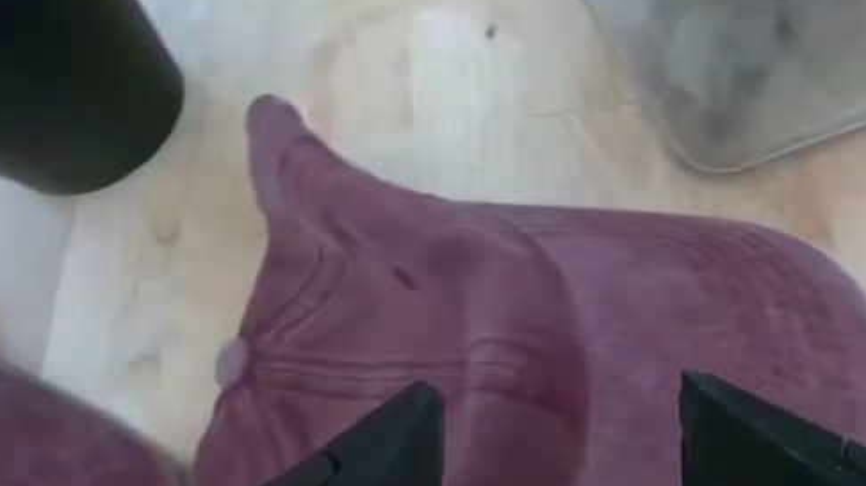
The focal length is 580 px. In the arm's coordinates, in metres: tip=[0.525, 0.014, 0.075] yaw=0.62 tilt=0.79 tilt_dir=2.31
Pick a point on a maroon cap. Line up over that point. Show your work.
Maroon cap: at (38, 463)
Going straight down, the gripper lands at: (567, 451)
Gap right in the picture ≈ -0.171 m
Gap up in the picture ≈ -0.002 m
Picture right, in the arm's axes = (cos(yaw), sin(yaw)) = (cos(0.62), sin(0.62)) = (0.814, 0.581)
Picture up, in the arm's axes = (-sin(yaw), cos(yaw)) = (-0.581, 0.814)
Move = gap right × picture right + gap up × picture up = -0.171 × (0.814, 0.581) + (-0.002) × (-0.581, 0.814) = (-0.138, -0.101) m
New position = tip + move = (0.525, 0.014) + (-0.138, -0.101) = (0.387, -0.087) m
Length of the move = √((-0.138)² + (-0.101)²) = 0.171 m
Lined up already (within 0.02 m)? 0.171 ≥ 0.02, so no
